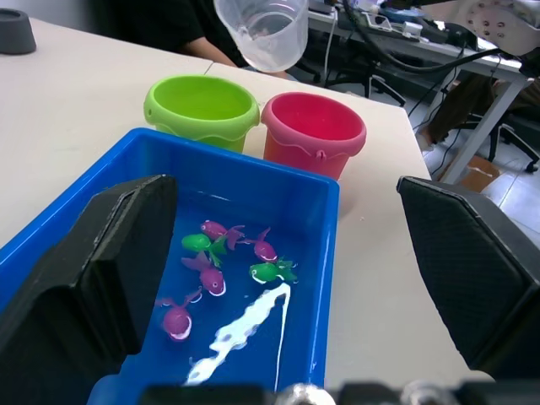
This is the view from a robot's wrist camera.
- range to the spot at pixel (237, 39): 14.4 inches
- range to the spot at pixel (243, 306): 10.0 inches
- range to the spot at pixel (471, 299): 2.7 inches
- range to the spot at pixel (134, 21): 34.4 inches
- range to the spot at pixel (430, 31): 42.2 inches
